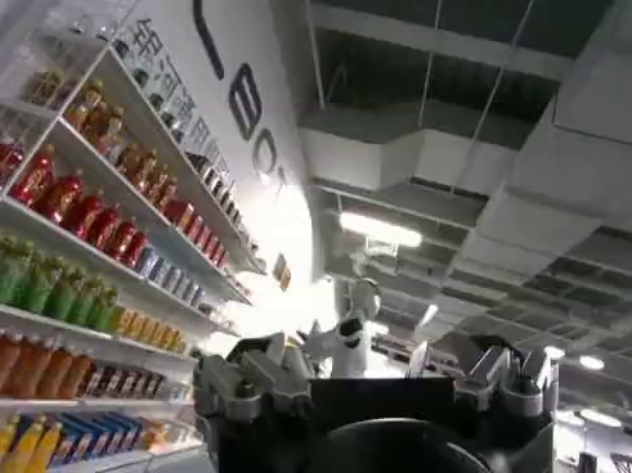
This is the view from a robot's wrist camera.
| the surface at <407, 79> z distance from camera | 4.8 m |
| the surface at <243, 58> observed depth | 3.4 m |
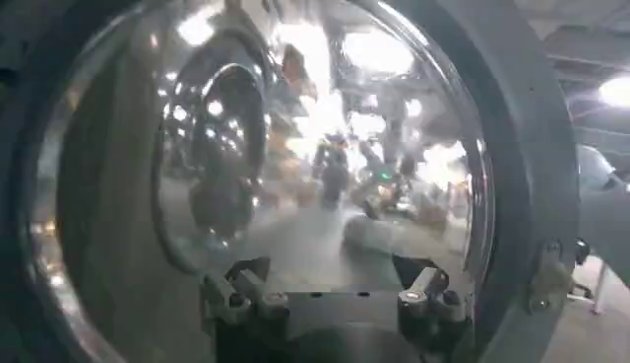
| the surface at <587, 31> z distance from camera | 4.9 m |
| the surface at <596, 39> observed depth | 5.0 m |
